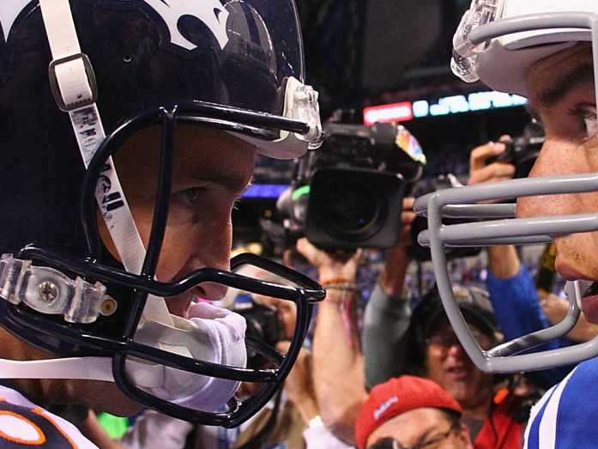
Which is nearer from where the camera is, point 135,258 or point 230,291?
point 135,258

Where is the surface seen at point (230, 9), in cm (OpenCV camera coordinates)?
(-9, -29, 139)

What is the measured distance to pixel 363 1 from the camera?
714 inches

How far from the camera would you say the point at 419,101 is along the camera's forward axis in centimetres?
2309

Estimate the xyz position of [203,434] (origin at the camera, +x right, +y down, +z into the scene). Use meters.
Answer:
(-0.30, 0.69, 3.53)

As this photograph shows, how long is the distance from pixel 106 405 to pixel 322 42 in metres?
17.3

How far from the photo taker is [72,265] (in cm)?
128

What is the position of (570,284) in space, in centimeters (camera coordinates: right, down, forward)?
(41, 9, 152)

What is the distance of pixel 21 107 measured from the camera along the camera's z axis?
51.5 inches

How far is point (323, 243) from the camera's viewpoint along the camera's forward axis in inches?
121

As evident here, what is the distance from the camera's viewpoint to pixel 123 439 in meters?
3.80

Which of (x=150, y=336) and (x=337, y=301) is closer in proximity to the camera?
(x=150, y=336)

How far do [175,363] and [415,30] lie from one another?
20979mm

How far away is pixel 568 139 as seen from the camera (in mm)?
1359

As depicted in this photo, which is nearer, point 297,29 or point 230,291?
point 297,29

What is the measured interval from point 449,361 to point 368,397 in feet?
1.42

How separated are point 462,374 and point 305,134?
80.7 inches

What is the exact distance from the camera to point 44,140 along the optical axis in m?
1.31

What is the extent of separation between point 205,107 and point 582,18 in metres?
0.48

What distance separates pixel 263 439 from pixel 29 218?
2.35 m

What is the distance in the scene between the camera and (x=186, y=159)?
54.5 inches
